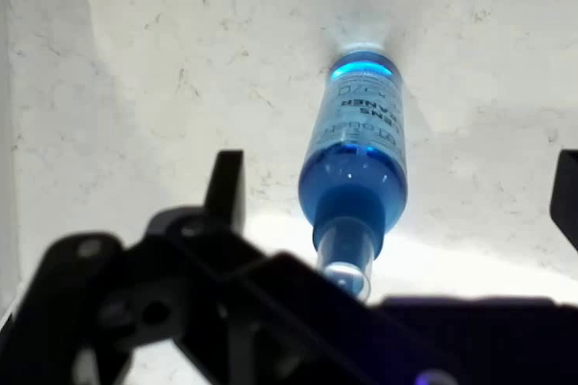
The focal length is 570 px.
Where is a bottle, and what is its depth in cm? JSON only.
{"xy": [360, 130], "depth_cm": 25.3}
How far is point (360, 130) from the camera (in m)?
0.253
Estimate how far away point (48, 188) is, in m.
0.441
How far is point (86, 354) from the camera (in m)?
0.083
